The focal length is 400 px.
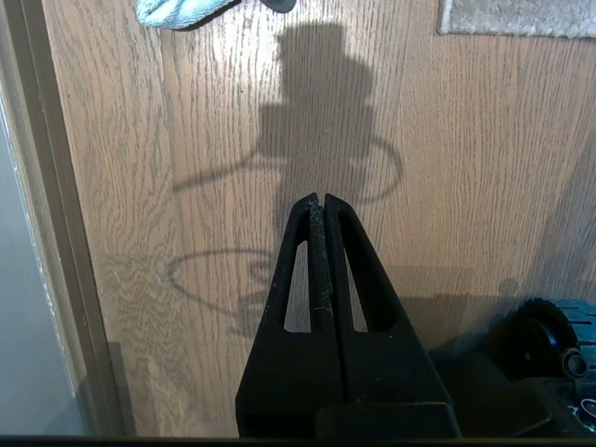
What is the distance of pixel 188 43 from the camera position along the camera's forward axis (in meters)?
0.420

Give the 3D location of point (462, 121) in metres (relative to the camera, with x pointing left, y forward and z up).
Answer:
(-0.183, 0.458, 0.113)

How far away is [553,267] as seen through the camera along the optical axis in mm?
534

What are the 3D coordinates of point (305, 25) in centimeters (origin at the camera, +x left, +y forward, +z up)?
(-0.7, 41.6, 20.2)

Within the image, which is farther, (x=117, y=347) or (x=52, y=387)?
(x=117, y=347)

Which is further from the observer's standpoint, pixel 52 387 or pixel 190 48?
pixel 52 387

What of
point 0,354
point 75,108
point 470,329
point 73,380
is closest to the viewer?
point 0,354

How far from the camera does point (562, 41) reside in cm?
42.5

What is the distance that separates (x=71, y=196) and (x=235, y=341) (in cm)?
28.8

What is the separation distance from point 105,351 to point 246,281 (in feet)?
0.774

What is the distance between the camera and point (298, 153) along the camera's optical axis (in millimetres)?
469

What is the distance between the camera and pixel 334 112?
0.451 meters

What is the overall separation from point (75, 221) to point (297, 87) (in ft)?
0.997

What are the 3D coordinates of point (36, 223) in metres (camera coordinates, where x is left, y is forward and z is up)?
(0.275, 0.416, -0.001)

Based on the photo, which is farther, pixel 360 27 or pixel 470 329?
pixel 470 329

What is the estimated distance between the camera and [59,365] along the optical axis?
0.481 m

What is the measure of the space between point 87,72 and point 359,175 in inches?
12.59

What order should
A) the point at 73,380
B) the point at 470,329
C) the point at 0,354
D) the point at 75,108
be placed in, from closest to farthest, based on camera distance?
the point at 0,354 < the point at 75,108 < the point at 73,380 < the point at 470,329

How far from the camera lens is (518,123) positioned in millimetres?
459

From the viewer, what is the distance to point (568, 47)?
42.8 cm

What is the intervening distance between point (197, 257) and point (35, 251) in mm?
179

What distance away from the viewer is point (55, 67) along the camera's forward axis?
42.2cm

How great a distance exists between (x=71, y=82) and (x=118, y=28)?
0.079 metres
